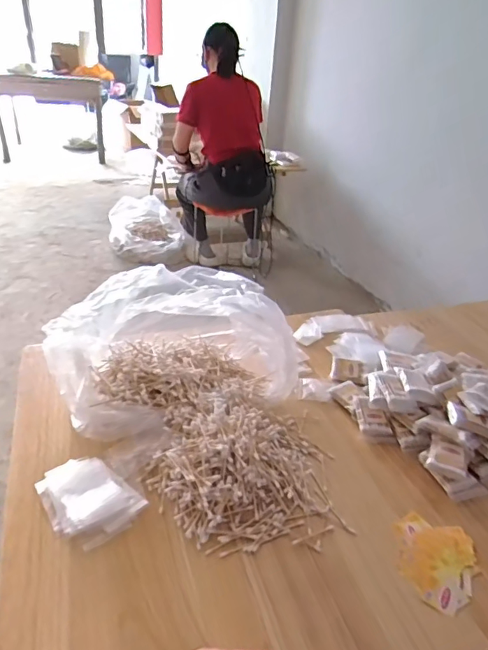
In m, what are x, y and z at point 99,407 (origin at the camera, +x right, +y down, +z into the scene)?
(-0.239, 0.136, 0.770)

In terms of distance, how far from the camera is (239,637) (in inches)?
20.81

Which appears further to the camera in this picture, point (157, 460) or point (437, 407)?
point (437, 407)

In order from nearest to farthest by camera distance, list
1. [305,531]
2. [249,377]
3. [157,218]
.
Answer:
[305,531], [249,377], [157,218]

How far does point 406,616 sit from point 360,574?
0.068 meters

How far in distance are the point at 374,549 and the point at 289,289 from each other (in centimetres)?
191.8

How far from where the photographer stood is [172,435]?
769mm

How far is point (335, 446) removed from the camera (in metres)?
0.793

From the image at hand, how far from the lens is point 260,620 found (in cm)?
54.7

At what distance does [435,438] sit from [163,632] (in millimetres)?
497

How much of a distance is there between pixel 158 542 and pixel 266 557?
0.146m

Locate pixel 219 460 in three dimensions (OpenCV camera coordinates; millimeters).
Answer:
(-35, 200, 682)

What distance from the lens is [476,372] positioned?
92.7cm

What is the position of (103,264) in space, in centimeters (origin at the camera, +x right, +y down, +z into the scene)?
(-75.0, -32.4, 248.5)

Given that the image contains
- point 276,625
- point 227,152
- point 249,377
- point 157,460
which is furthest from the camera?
point 227,152

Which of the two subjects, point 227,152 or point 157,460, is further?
point 227,152

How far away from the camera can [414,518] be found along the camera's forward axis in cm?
67.3

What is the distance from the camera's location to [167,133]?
8.753ft

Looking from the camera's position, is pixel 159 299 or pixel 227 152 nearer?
pixel 159 299

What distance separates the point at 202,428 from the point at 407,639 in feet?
1.230

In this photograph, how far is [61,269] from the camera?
2.394 metres

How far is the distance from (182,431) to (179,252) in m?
1.914

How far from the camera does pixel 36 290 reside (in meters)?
2.216
